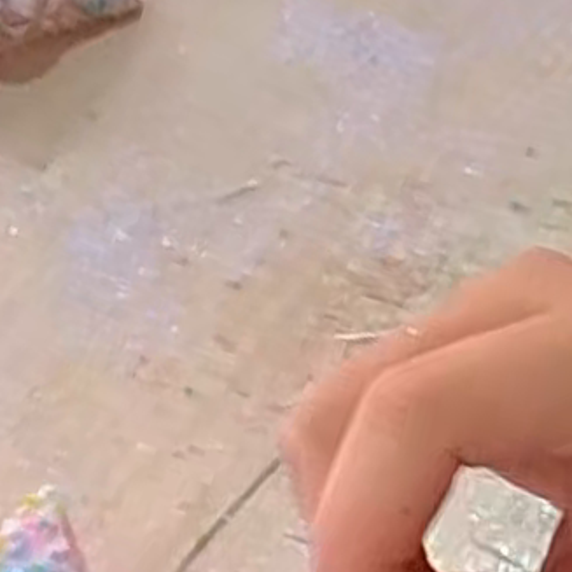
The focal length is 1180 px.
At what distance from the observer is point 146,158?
440 millimetres

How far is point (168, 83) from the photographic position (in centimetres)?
47.2

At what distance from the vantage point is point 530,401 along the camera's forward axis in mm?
189

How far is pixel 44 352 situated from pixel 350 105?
0.151 metres

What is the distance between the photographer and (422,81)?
1.500 ft

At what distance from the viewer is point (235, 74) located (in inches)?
18.55

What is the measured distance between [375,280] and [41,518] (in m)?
0.148

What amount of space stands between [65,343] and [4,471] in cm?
4.6

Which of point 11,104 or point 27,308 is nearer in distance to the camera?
point 27,308

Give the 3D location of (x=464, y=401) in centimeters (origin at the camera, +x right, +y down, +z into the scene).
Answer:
(2.8, 1.8, 18.7)

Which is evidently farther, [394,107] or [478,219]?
[394,107]

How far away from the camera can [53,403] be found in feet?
1.205

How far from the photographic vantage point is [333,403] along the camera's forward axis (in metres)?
0.201

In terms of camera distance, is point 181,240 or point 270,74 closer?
point 181,240

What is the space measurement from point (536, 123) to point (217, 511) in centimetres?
19.0

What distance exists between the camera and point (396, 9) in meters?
0.492

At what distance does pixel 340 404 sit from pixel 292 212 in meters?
0.218

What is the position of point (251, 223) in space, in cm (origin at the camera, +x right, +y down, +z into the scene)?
(-1.2, -2.2, 41.2)

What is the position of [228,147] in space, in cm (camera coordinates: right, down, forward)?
(-2.1, -5.1, 43.8)

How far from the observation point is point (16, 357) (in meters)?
0.379

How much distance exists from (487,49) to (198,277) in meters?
0.163
